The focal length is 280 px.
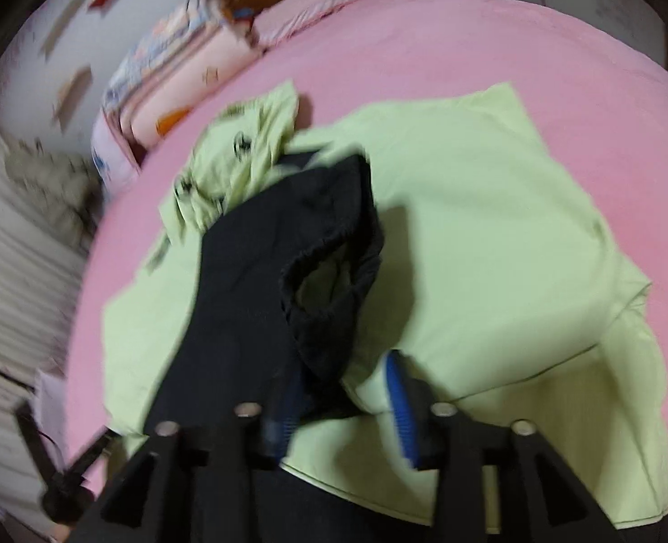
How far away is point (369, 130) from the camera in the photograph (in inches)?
8.25

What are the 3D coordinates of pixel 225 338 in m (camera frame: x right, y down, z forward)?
(-0.078, 0.047, 0.185)

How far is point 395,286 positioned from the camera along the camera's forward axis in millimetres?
136

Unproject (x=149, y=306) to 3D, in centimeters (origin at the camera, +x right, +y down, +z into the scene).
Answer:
(-22.8, 4.0, 28.4)

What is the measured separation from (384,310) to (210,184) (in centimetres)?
28.3

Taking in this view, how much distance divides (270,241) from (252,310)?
5.1 cm

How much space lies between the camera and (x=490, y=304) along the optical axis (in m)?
0.106

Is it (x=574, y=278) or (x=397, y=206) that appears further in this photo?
(x=397, y=206)

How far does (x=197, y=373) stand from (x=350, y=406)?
0.431ft

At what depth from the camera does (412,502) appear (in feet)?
0.277

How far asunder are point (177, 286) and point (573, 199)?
33.9 centimetres

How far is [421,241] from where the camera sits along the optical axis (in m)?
0.141

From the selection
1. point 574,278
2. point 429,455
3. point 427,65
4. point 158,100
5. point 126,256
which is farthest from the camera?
point 158,100

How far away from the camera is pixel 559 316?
83 mm

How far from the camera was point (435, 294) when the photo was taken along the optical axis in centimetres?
12.4

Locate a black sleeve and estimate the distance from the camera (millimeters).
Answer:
(249, 299), 188 millimeters

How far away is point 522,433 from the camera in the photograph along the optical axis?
2.23 inches

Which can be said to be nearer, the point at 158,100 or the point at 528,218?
the point at 528,218
